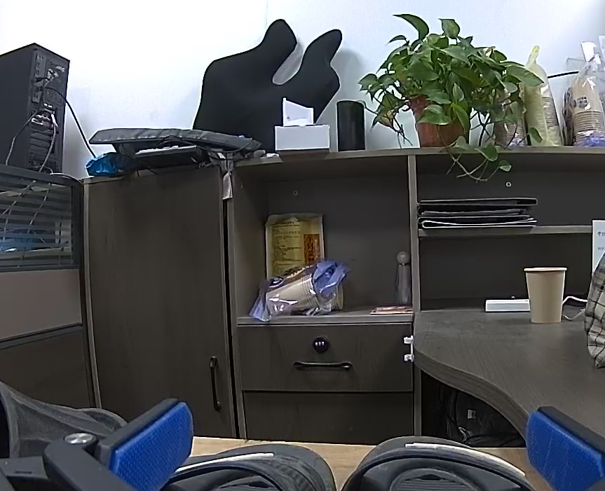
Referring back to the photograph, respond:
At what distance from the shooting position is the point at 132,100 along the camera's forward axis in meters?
1.621

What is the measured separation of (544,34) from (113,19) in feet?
4.670

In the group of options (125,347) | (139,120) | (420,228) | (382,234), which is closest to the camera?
(420,228)

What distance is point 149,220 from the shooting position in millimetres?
1214

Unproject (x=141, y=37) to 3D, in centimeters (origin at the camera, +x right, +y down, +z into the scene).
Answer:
(-55.7, -70.5, 162.3)

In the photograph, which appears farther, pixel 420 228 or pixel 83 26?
pixel 83 26

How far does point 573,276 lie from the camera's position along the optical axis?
1.267 m

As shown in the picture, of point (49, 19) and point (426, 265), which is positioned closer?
point (426, 265)

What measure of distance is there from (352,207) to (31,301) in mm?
848

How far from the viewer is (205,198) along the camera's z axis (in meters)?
1.173

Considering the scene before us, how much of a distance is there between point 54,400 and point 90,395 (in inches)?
6.39

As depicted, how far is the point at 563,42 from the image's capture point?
4.420 ft

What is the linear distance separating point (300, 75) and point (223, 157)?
39.7 cm

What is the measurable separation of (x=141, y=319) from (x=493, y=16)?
129.4 cm

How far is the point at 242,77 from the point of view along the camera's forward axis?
1.464 metres

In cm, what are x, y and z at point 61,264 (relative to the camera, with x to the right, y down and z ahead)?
(-59.8, 3.8, 119.9)

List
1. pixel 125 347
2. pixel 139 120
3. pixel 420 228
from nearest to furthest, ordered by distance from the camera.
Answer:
pixel 420 228 → pixel 125 347 → pixel 139 120

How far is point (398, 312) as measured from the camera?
44.26 inches

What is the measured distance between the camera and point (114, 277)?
124.3 centimetres

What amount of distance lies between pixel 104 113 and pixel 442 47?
3.710ft

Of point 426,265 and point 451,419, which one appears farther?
point 426,265

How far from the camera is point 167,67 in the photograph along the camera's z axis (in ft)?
5.241

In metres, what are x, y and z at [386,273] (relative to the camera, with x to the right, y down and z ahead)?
(0.221, 0.074, 1.370)
